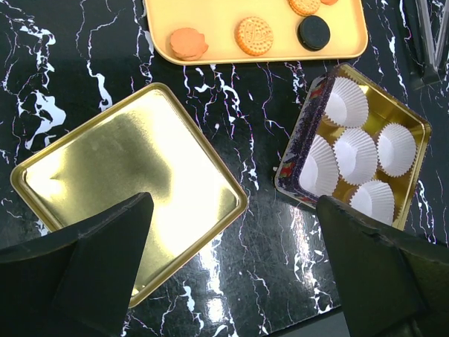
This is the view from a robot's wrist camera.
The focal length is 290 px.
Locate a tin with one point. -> x=297, y=154
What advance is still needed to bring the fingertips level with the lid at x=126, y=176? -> Roughly 10.5 cm
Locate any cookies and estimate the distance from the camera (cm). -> x=254, y=35, 35.7 cm
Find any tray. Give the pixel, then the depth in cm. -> x=215, y=13, 35.2 cm
